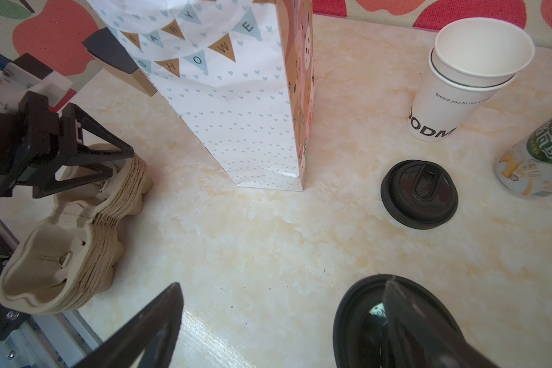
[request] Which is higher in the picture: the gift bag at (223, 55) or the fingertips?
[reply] the gift bag at (223, 55)
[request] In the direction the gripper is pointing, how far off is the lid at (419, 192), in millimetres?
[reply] about 165 mm
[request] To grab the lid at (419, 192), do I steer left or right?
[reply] right
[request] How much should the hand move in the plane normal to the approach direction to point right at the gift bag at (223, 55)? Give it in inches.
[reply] left: 1.4 in / up: 3.6 in
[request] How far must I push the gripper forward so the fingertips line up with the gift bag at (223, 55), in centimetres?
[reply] about 9.1 cm
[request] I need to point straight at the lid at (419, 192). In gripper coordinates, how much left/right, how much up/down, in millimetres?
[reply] right: 180 mm / down: 51 mm
